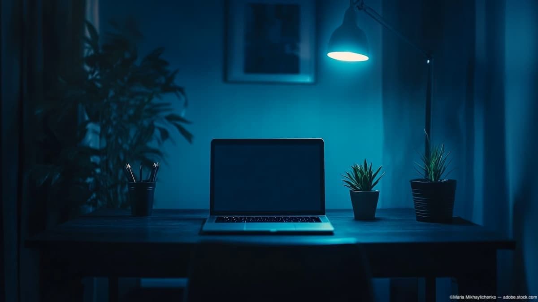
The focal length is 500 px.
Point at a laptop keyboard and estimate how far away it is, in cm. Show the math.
Location: (267, 219)
Edge pixels: (215, 219), (320, 220)
Apparent size = √((320 - 215)² + (220 - 219)²) = 105 px
Physical size ≈ 27.8 cm
Distance = focal length · physical size / apparent size = 500 · 27.8 / 105 = 132.4 cm
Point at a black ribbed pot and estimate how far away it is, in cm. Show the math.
Location: (433, 199)
Edge pixels: (416, 179), (451, 221)
Apparent size = √((451 - 416)² + (221 - 179)²) = 55 px
Physical size ≈ 14.6 cm
Distance = focal length · physical size / apparent size = 500 · 14.6 / 55 = 132.7 cm
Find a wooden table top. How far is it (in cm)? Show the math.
Location: (192, 223)
Edge pixels: (30, 238), (512, 242)
Apparent size = √((512 - 30)² + (242 - 238)²) = 482 px
Physical size ≈ 118.9 cm
Distance = focal length · physical size / apparent size = 500 · 118.9 / 482 = 123.3 cm
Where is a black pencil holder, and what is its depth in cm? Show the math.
Location: (141, 198)
Edge pixels: (140, 215), (142, 182)
Apparent size = √((142 - 140)² + (215 - 182)²) = 33 px
Physical size ≈ 9.2 cm
Distance = focal length · physical size / apparent size = 500 · 9.2 / 33 = 139.4 cm
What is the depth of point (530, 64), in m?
1.264
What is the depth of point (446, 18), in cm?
168.4
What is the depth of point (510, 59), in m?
1.326
